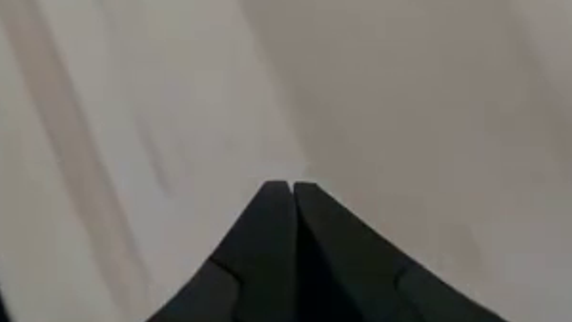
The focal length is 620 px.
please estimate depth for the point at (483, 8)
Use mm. 230 mm
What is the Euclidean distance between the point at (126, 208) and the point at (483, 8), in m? 0.178 m
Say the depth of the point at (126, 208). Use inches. 11.4 in
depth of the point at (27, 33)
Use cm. 29.2 cm
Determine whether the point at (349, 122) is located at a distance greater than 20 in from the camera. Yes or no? no
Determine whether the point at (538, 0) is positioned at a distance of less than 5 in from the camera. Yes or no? no
